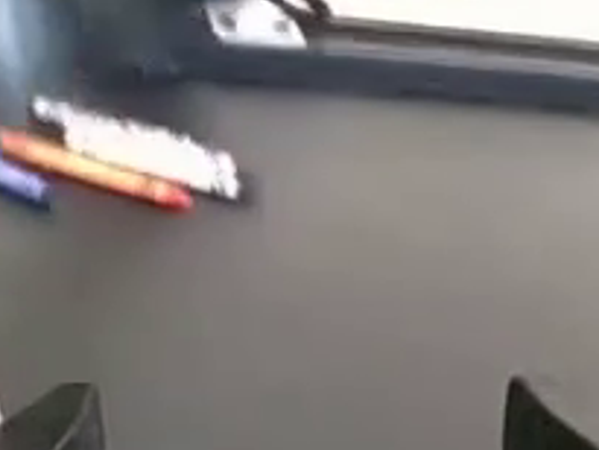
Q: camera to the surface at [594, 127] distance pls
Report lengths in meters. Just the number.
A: 0.559
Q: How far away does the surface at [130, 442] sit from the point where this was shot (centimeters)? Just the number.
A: 27.3
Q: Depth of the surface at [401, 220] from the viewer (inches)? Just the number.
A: 16.6
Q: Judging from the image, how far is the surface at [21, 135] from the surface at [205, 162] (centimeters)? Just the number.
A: 8.4
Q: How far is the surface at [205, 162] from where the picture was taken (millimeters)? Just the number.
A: 425
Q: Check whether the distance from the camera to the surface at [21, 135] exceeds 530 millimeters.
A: nope
